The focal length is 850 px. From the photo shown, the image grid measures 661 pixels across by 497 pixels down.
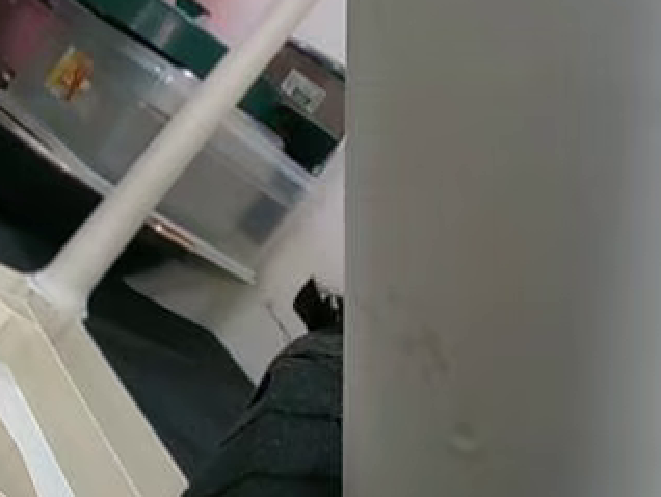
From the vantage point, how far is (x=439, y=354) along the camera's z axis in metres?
0.061

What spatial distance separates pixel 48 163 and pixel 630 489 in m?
0.894

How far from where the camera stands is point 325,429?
0.073 meters

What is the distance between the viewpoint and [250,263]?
41.96 inches

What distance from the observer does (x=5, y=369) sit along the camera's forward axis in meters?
0.555

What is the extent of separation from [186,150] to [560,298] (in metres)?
0.663

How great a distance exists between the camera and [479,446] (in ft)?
0.195

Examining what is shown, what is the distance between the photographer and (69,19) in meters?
1.022

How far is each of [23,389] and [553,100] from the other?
54.1 cm

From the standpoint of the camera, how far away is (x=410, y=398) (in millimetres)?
62

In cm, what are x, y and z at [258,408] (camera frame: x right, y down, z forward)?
(-0.7, 1.5, 8.1)

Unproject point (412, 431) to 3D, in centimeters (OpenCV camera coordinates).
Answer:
(0.6, 1.3, 6.1)

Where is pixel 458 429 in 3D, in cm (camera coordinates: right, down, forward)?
(0.9, 1.3, 6.0)

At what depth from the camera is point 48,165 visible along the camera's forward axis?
0.894 metres

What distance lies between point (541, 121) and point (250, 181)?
0.955 m

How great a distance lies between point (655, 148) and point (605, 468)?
0.023 meters

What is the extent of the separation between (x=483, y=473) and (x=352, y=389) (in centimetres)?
1.2

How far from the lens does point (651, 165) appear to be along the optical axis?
0.181 feet
